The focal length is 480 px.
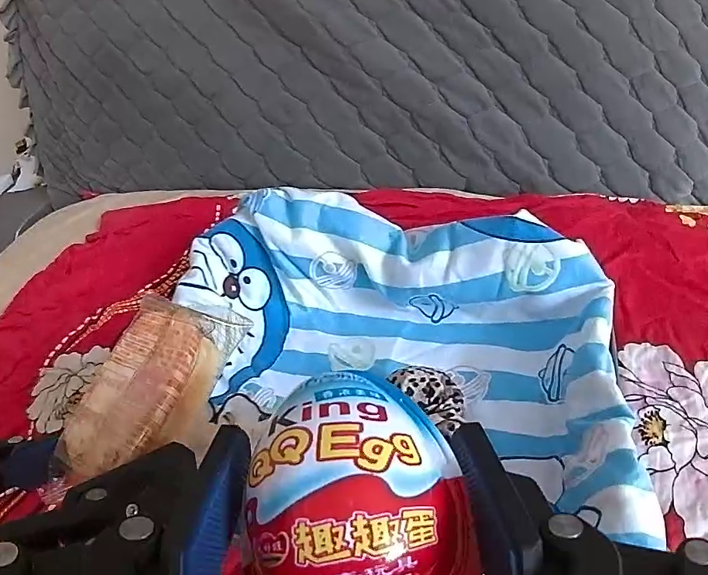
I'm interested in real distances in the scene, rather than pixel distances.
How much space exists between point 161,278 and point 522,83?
16.56 inches

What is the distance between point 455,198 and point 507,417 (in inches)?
10.09

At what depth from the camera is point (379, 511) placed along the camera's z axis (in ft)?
0.25

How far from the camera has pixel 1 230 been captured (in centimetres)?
75.9

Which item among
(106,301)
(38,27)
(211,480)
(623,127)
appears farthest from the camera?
(38,27)

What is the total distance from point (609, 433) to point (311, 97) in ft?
1.61

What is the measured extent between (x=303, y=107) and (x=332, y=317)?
325mm

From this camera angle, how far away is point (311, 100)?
1.789ft

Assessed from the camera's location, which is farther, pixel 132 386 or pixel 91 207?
pixel 91 207

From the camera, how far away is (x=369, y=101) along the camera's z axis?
1.727ft

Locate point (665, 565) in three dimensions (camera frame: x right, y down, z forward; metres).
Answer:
(0.055, 0.048, 0.060)

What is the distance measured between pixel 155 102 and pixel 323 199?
0.41 meters

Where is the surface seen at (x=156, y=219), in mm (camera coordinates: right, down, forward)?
(-219, -77, 494)

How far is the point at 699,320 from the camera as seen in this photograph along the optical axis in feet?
0.92

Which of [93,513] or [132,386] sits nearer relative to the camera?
[93,513]

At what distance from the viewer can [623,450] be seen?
0.17m

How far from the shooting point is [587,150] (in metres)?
0.48

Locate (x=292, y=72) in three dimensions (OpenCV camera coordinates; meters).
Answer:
(-0.074, -0.260, 0.531)

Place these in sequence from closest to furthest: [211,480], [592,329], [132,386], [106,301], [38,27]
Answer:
[211,480]
[132,386]
[592,329]
[106,301]
[38,27]

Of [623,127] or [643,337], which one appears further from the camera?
[623,127]

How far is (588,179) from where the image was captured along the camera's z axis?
1.615 feet

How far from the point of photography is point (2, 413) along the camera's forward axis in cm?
29.5

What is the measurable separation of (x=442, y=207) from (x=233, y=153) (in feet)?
1.02
